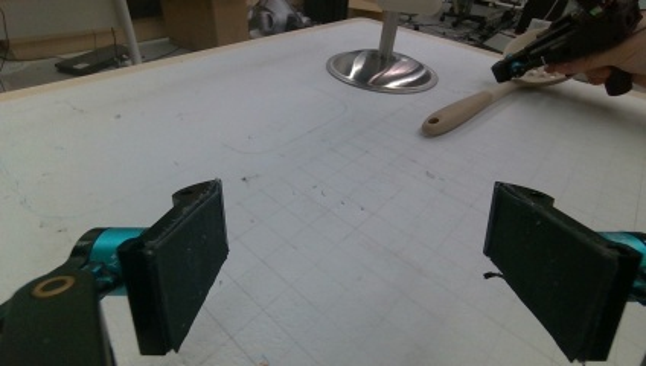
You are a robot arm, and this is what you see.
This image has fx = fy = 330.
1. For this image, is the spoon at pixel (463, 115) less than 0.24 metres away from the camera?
no
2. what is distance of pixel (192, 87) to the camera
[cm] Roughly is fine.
36 centimetres
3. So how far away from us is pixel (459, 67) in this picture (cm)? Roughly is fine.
48 centimetres
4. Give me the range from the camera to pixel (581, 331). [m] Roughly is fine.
0.07 metres
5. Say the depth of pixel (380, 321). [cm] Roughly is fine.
17 centimetres
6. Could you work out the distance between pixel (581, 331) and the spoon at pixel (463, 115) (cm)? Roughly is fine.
30 centimetres
